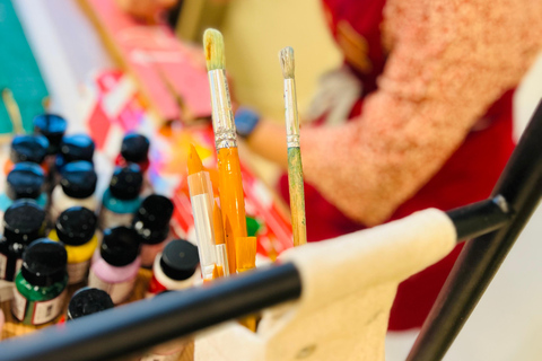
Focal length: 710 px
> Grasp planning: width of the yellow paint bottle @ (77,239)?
4.2 cm.
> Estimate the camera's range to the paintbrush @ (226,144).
48.3 cm.
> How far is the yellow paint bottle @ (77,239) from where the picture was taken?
62.6 cm.
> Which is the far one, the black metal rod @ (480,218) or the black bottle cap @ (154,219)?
The black bottle cap.
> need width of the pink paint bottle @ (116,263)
4.0 cm.
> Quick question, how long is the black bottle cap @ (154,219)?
4.6 cm.
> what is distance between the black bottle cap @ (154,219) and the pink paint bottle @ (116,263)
6.2 cm.
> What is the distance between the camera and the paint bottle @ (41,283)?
58.6 cm.
